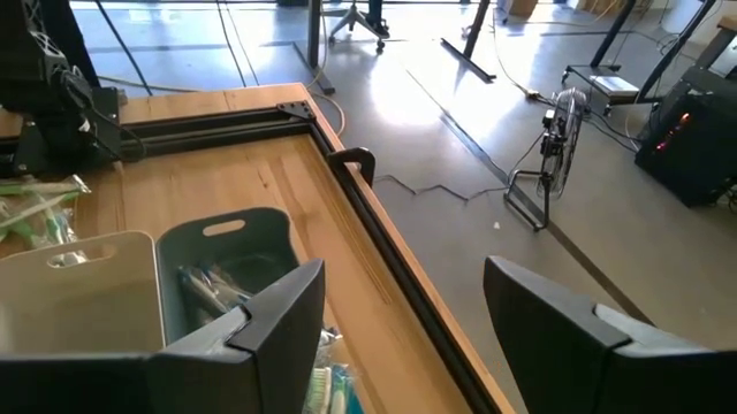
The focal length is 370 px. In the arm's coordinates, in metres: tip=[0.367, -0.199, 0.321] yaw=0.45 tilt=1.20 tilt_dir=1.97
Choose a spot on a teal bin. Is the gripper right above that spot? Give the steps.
Teal bin: at (238, 240)
Where the gripper would land: below the picture
Gap right in the picture: about -0.146 m
Gap up in the picture: about 0.241 m
Picture right, in the arm's axes = (cos(yaw), sin(yaw)) = (cos(0.45), sin(0.45)) = (0.900, 0.435)
Picture up, in the arm's axes = (-sin(yaw), cos(yaw)) = (-0.435, 0.900)
Move = gap right * picture right + gap up * picture up = -0.146 * (0.900, 0.435) + 0.241 * (-0.435, 0.900) = (-0.236, 0.153) m
Target = tip + move = (0.367, -0.199) + (-0.236, 0.153) = (0.131, -0.046) m
Length of the move = sqrt((-0.236)^2 + 0.153^2) = 0.281 m
Lined up (within 0.02 m)? 0.281 >= 0.02, so no
